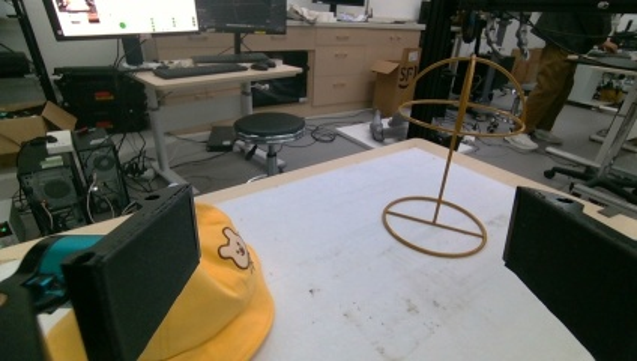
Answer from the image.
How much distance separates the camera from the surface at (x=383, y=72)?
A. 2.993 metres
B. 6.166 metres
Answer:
A. 2.993 metres
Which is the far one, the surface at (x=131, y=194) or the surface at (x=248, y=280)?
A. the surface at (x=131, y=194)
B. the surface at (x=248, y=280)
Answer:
A. the surface at (x=131, y=194)
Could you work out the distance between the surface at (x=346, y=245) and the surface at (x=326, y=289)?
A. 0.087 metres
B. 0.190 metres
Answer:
A. 0.087 metres
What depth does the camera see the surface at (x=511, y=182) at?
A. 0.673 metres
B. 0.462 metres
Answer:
A. 0.673 metres
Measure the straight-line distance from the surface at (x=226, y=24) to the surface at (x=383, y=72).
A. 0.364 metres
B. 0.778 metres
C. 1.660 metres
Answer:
C. 1.660 metres
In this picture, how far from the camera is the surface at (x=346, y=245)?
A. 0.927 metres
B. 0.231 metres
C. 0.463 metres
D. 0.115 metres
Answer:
C. 0.463 metres
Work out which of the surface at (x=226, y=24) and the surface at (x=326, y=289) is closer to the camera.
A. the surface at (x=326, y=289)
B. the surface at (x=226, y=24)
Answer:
A. the surface at (x=326, y=289)
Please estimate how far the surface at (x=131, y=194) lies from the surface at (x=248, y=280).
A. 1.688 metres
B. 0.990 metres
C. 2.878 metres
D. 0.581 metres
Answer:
A. 1.688 metres
